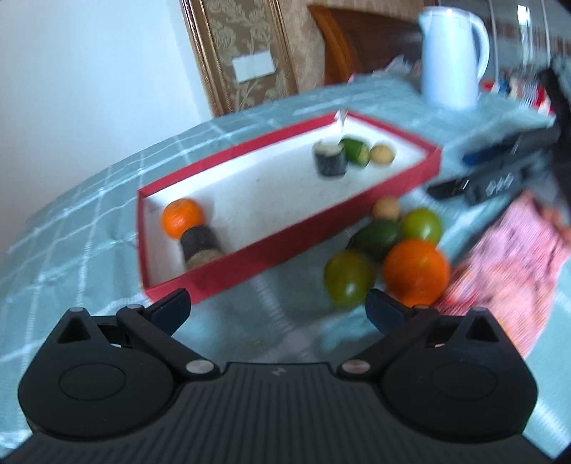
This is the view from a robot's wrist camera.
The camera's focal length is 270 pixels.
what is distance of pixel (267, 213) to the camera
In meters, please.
0.260 m
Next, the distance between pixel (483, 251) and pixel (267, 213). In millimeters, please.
196 mm
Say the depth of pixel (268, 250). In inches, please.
7.5 in
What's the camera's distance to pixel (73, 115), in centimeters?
57.6 cm
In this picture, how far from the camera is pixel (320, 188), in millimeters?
280 mm
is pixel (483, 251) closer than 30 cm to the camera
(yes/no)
Yes
